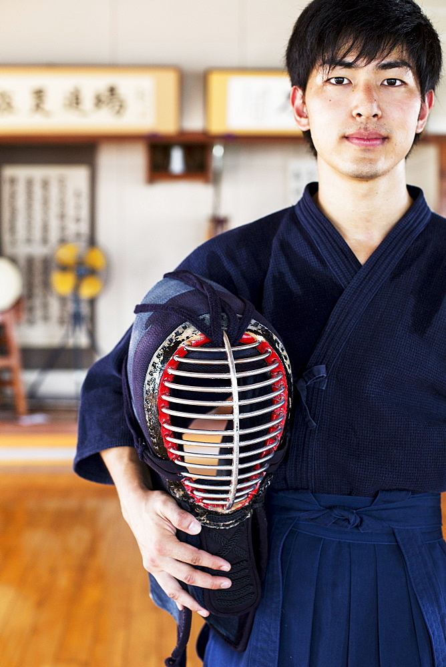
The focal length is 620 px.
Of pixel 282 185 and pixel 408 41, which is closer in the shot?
pixel 408 41

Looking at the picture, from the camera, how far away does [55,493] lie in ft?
12.7

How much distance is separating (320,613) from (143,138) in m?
4.06

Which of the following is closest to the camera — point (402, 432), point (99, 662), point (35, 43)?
point (402, 432)

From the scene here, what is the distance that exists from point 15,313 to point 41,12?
2.28 metres

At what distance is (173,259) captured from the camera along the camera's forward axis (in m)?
4.90

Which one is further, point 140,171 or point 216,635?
point 140,171

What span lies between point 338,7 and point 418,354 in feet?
2.03

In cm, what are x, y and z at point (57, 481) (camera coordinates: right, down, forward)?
(-110, 98, 407)

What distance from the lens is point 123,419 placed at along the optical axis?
43.9 inches

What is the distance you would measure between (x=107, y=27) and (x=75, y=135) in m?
0.91

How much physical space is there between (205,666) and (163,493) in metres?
0.45

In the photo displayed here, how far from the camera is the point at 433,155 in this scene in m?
4.74

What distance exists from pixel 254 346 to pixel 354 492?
386 millimetres

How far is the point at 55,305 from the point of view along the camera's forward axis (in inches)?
194

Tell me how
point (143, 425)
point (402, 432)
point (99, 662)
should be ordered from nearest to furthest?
point (143, 425)
point (402, 432)
point (99, 662)

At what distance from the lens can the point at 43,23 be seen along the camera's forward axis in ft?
15.2

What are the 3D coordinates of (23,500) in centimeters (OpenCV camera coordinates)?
(-123, 103, 378)

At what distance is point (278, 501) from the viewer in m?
1.11

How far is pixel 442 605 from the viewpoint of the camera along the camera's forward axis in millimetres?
1034

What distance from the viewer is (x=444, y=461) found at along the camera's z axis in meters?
1.08

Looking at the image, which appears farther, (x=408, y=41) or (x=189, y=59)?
(x=189, y=59)

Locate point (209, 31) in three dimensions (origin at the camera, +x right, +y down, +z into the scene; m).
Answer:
(-0.10, -2.29, 4.67)
